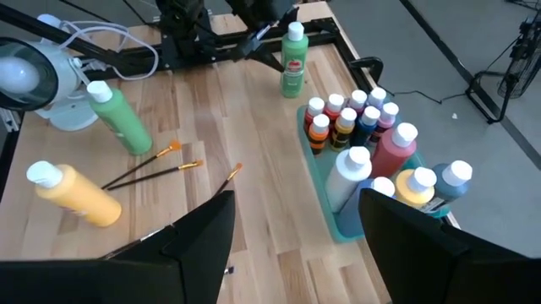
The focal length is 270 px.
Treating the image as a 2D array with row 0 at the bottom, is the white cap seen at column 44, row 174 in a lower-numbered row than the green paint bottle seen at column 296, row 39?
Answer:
yes
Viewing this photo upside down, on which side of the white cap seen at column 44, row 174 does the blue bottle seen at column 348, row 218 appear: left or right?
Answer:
left
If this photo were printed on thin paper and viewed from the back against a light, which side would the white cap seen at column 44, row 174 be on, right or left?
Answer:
right
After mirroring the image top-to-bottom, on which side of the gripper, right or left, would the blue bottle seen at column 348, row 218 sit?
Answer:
right
